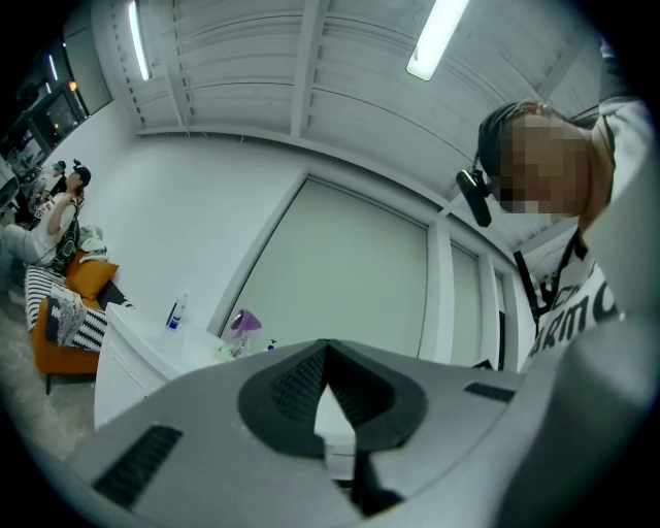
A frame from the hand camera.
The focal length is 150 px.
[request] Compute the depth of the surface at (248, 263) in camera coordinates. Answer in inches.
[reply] Around 41.8in.
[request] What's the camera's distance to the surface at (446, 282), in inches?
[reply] Around 49.6in.
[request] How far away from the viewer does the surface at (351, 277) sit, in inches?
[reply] Around 49.3in.
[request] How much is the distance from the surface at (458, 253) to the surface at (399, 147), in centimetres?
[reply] Around 148.9cm.
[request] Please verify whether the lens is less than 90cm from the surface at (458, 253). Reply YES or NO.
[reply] NO.
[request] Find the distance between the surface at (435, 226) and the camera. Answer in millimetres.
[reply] Around 1554mm.
